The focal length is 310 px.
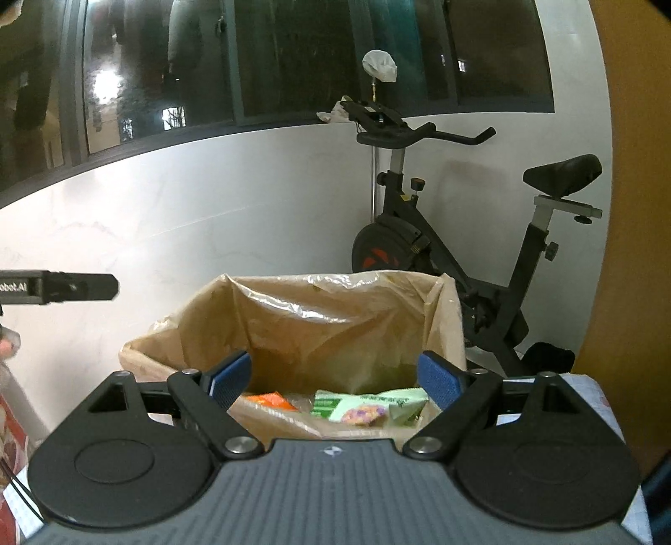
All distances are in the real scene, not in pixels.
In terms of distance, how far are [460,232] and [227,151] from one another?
1.02 meters

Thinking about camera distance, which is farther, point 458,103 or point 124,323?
point 458,103

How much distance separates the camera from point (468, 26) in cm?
92.4

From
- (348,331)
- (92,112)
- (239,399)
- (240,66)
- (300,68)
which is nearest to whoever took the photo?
(239,399)

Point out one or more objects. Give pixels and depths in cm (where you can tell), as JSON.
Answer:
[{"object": "green snack bag", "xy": [365, 409], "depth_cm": 31.9}, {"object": "orange snack bag", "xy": [271, 400]}, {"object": "lined box", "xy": [445, 319], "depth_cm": 25.5}, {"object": "exercise bike", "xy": [435, 243], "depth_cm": 107.6}, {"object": "white wall", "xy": [189, 235], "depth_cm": 110.0}]

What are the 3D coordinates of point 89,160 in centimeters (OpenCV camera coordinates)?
(-96.0, -46.4, 90.6)

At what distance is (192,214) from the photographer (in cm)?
108.9

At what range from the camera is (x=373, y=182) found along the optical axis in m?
1.51

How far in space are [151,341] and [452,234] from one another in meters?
1.29

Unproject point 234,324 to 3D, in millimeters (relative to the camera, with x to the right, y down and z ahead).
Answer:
(-130, 64, 404)

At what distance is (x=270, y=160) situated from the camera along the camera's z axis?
121.7 cm

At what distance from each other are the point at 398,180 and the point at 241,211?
2.040ft

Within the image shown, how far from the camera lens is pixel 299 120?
1324 mm

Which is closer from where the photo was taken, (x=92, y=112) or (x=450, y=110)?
(x=92, y=112)

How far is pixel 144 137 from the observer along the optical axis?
1.02 metres

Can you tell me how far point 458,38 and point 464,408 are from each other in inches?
60.15

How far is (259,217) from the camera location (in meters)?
1.25

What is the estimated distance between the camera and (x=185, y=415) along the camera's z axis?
0.07 meters
